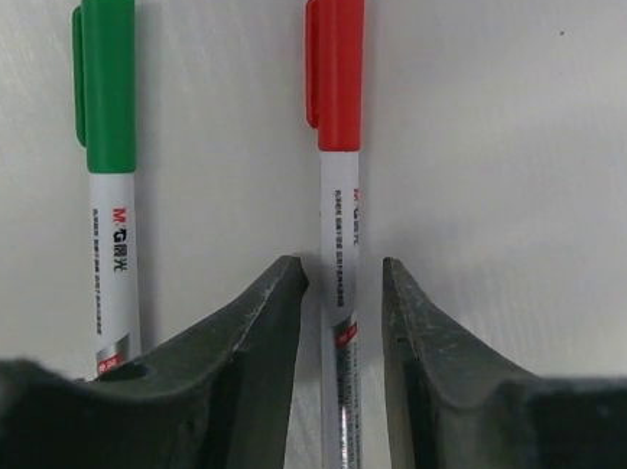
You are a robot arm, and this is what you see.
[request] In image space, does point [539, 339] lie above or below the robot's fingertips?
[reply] below
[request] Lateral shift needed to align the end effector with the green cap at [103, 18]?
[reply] left 6.0 cm
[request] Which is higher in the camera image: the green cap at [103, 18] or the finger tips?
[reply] the green cap at [103, 18]
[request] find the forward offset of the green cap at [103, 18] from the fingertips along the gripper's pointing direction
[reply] around 3.0 cm
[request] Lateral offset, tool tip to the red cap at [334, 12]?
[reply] left 0.9 cm
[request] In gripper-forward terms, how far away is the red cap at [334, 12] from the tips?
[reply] around 4.0 cm
